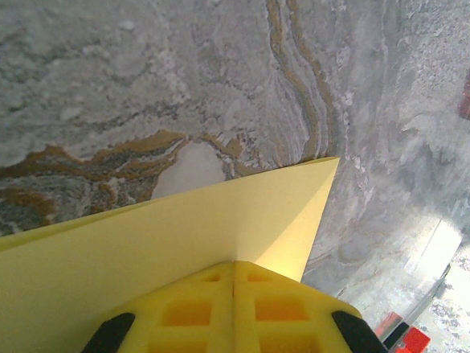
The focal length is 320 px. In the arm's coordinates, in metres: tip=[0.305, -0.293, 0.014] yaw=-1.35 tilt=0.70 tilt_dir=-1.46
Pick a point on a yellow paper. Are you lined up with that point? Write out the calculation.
Yellow paper: pixel (40, 292)
Going straight down, the gripper lands at: (228, 277)
Error right in the picture ≈ -0.043 m
Error up in the picture ≈ 0.029 m, after correcting for the viewing angle (in raw pixels, the point is below the landing spot)
Picture right, in the arm's axes = (cos(yaw), sin(yaw)) = (cos(-1.35), sin(-1.35)) = (0.219, -0.976)
Picture up, in the arm's axes = (-sin(yaw), cos(yaw)) = (0.976, 0.219)
Move = error right · picture right + error up · picture up = -0.043 · (0.219, -0.976) + 0.029 · (0.976, 0.219) = (0.019, 0.048) m
Goal = tip + move = (0.305, -0.293) + (0.019, 0.048) = (0.324, -0.245) m
Distance to move = √(0.019² + 0.048²) = 0.052 m
Lined up (within 0.02 m)? 0.052 ≥ 0.02, so no
